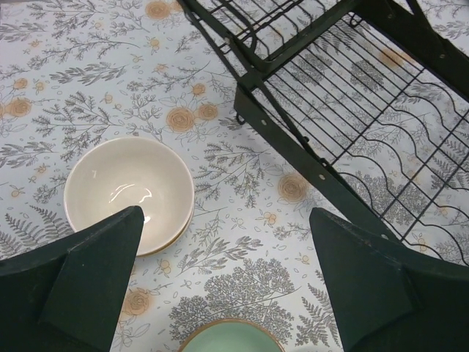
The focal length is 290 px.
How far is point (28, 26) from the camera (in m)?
0.432
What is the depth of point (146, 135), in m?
0.395
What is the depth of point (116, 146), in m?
0.284
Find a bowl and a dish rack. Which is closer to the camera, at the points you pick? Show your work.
Bowl: at (127, 171), depth ≈ 30.2 cm
Dish rack: at (354, 89), depth ≈ 44.4 cm
Depths: 30.2 < 44.4
Answer: bowl
